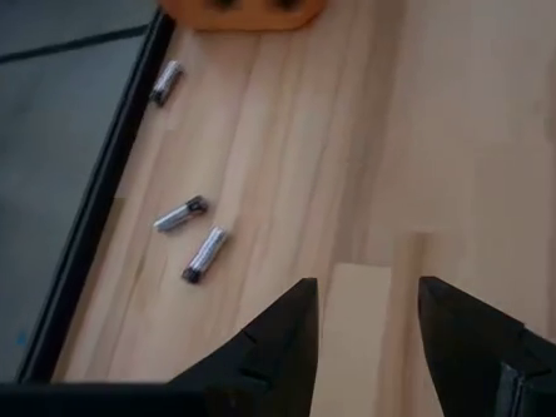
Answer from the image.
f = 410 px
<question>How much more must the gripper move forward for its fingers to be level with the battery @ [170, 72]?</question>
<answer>About 35.5cm, forward only.</answer>
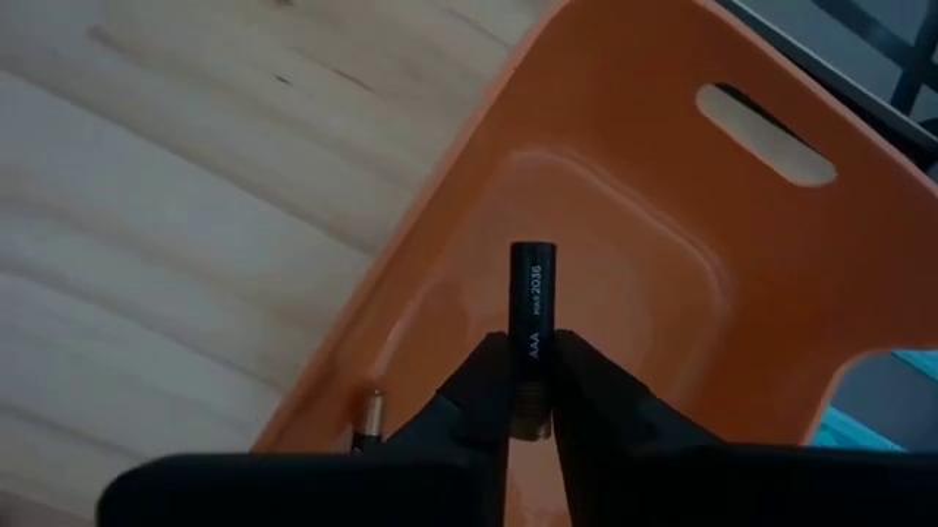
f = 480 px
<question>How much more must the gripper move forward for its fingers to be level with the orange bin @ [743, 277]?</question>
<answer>About 7.8cm, forward only.</answer>
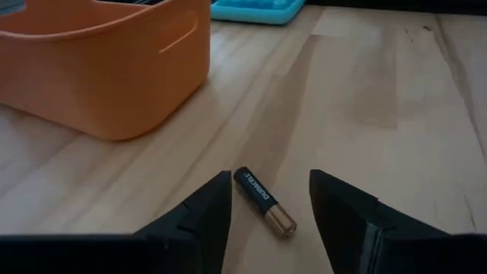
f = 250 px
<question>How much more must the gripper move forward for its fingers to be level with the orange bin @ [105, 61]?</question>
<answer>About 3.1cm, forward only.</answer>
